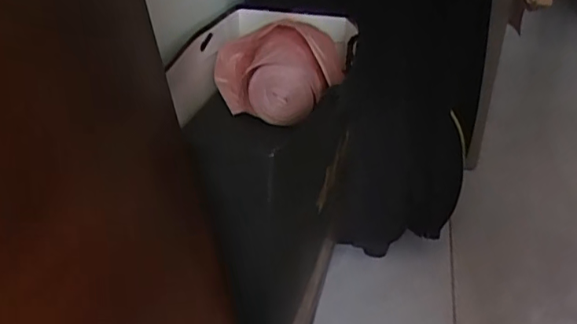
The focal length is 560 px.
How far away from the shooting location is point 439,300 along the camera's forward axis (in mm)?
735

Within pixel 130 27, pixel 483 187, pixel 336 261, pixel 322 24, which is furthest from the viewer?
pixel 483 187

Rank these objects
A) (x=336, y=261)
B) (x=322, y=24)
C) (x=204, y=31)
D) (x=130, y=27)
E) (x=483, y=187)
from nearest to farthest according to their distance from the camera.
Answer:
(x=130, y=27) < (x=204, y=31) < (x=322, y=24) < (x=336, y=261) < (x=483, y=187)

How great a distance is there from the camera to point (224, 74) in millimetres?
604

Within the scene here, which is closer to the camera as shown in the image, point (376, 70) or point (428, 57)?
point (376, 70)

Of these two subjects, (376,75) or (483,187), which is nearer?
(376,75)

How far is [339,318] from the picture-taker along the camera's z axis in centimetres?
69.6

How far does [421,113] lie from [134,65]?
0.41 m

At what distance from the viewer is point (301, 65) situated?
0.50 m

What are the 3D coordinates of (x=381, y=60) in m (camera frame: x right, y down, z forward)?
(0.087, -0.094, 0.517)

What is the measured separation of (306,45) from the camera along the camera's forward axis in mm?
539

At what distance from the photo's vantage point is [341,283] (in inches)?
29.01

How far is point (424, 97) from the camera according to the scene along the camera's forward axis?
62.0 cm

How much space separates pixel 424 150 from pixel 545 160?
117.1cm

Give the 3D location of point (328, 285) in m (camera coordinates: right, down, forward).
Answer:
(0.053, 0.161, 0.729)

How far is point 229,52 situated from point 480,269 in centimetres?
45.3

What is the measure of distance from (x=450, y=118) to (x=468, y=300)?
239 millimetres

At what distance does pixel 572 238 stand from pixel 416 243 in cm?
108.7

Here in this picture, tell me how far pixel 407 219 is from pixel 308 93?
31.4 centimetres

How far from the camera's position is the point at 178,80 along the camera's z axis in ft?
1.79

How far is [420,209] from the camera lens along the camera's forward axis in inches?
29.52

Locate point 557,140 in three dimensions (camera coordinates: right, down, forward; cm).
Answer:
(82.2, -6.6, 169.7)

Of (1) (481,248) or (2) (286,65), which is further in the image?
(1) (481,248)
